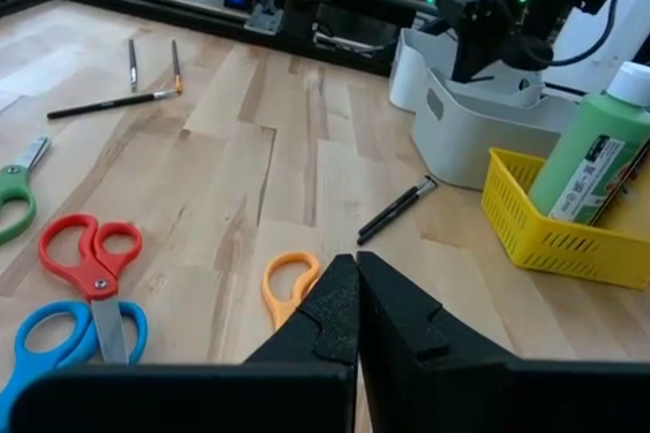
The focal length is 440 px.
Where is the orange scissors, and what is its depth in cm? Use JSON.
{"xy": [279, 307], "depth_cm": 25.3}
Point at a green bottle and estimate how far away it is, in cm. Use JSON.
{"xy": [608, 132], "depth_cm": 28.9}
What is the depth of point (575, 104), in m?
0.515
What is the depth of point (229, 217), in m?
0.319
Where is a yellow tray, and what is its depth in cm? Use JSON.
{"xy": [567, 249], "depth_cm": 33.1}
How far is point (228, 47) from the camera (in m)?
0.650
